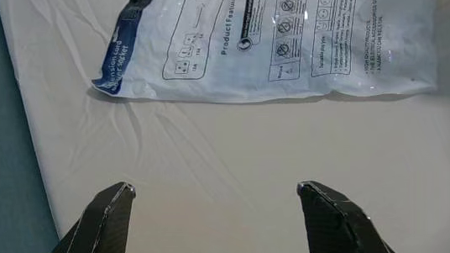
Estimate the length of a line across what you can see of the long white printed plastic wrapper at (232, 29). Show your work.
Physical size ~ 32.1 cm
Endpoints: (114, 32), (431, 25)
Size in the image = sqrt((431 - 114)**2 + (32 - 25)**2) = 317 px
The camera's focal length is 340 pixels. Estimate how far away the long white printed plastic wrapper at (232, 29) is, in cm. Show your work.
Distance from the camera = focal length * physical size / size in the image = 340 * 32.1 / 317 = 34.4 cm
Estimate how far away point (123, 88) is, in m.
0.375
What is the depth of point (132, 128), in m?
0.356
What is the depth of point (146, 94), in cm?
36.2
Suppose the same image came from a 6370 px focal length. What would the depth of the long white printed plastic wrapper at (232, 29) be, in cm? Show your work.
Distance from the camera = focal length * physical size / size in the image = 6370 * 32.1 / 317 = 645.0 cm
